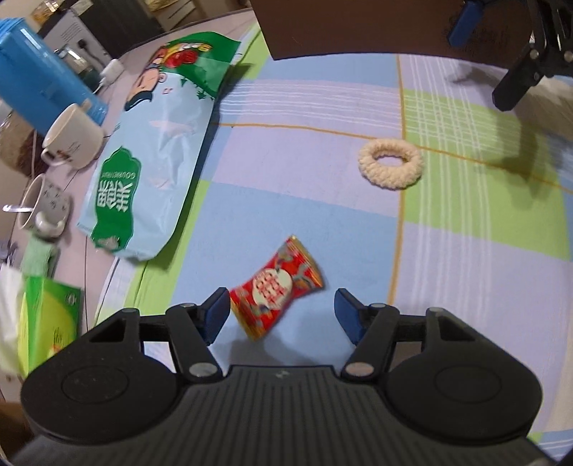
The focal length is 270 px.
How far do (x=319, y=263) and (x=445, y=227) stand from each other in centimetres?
9.7

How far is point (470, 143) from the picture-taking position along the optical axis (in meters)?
0.184

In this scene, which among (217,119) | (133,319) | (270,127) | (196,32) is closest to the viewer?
(133,319)

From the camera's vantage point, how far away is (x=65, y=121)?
0.949ft

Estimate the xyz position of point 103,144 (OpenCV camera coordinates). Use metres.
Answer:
(-0.286, -0.135, 0.343)

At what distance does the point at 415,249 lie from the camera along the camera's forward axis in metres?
0.170

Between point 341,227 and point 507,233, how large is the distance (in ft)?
0.447

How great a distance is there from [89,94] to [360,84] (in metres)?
0.465

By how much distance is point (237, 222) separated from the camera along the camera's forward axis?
0.704 ft

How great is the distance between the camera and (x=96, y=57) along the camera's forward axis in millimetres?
600

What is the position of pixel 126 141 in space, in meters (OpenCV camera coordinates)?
(-0.164, -0.093, 0.238)

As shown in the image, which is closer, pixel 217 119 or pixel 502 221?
pixel 502 221

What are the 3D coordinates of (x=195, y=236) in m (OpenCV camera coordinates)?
(-0.074, 0.007, 0.221)

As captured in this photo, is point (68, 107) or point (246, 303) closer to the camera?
point (246, 303)

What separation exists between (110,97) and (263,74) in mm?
371

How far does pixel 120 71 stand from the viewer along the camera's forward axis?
0.450 m

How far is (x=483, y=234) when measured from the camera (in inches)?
6.18

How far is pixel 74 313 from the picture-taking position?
0.726 ft

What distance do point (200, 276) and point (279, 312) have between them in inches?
2.97

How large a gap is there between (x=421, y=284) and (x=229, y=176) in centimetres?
18.0

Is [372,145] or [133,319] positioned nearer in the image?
[133,319]

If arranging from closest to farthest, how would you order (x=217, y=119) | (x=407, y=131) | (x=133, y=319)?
(x=133, y=319) → (x=407, y=131) → (x=217, y=119)

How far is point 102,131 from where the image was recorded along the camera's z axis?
0.349 m
